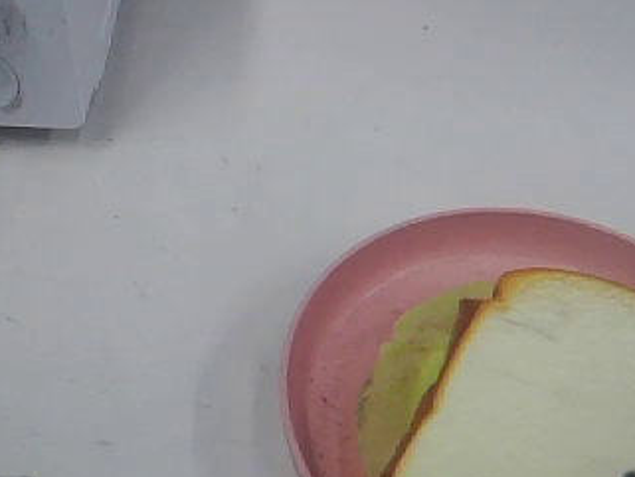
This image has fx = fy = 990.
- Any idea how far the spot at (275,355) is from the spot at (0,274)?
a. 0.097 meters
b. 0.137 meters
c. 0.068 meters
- b
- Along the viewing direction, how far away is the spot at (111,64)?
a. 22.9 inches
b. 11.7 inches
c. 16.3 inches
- a
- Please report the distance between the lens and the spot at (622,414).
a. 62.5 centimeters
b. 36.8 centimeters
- b
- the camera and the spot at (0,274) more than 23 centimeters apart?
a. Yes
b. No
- a
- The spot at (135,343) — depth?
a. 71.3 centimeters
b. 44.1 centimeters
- b
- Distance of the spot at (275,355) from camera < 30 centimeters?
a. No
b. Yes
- a
